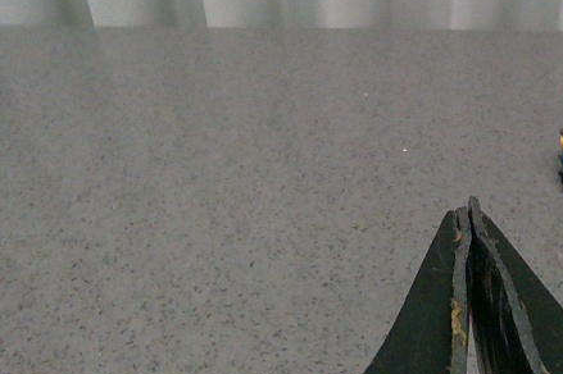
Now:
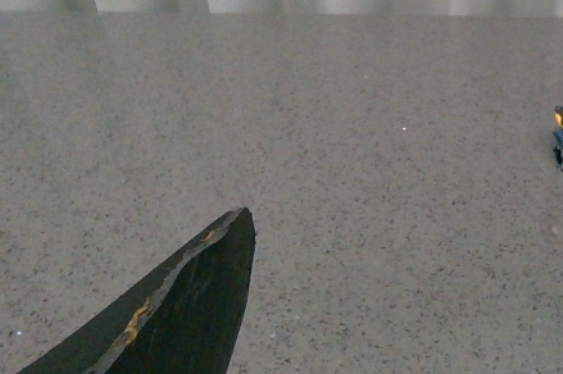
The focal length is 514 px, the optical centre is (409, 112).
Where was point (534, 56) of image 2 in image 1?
[537, 73]
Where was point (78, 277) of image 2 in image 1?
[65, 313]
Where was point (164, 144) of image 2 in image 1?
[158, 166]
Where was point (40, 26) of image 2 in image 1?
[35, 41]
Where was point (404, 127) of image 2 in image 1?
[405, 148]
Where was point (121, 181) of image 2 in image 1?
[112, 207]
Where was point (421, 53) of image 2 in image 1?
[422, 69]
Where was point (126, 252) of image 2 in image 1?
[115, 286]
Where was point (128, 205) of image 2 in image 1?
[120, 233]
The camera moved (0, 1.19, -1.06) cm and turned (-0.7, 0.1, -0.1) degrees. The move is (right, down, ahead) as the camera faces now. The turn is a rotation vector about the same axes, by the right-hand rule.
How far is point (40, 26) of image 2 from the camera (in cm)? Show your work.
In image 1: (35, 41)
Lens distortion: too large to triangulate
Depth by eye ≈ 63.8 cm
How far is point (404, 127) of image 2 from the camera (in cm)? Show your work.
In image 1: (405, 148)
Lens distortion: small
Without the rotation = (405, 148) rotated by (0.7, -0.1, 0.1) degrees = (404, 142)
Disparity in y = 142 - 127 = 15 px
Pixels from centre = 142 - 112 = 30 px
Depth = (focal length · move down - pixels from centre · move ahead) / disparity = (514 · 1.19 - 30 · (-1.06)) / 15 = (611.66 - (-31.8)) / 15 = 643.46 / 15 = 42.9 cm
